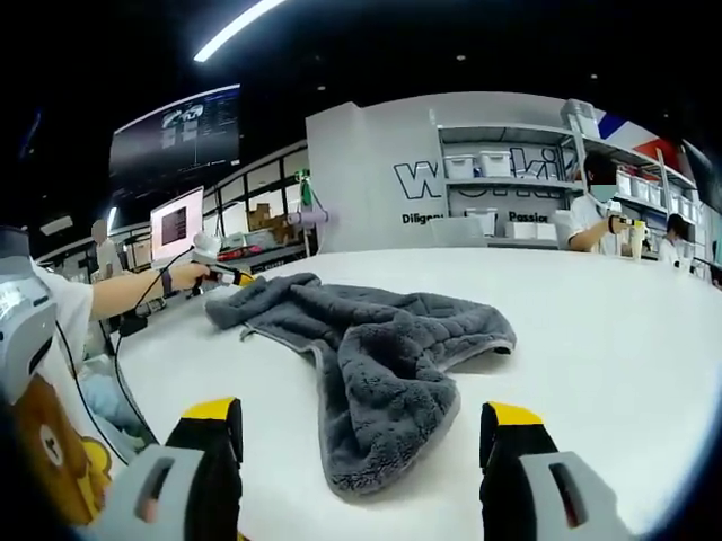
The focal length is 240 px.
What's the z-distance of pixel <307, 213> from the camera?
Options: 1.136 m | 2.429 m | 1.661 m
2.429 m
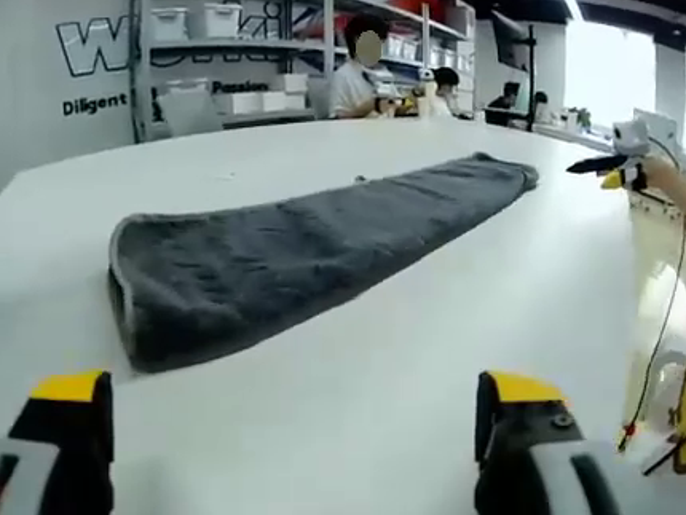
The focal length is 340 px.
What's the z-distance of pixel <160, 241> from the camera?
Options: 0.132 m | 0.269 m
0.269 m
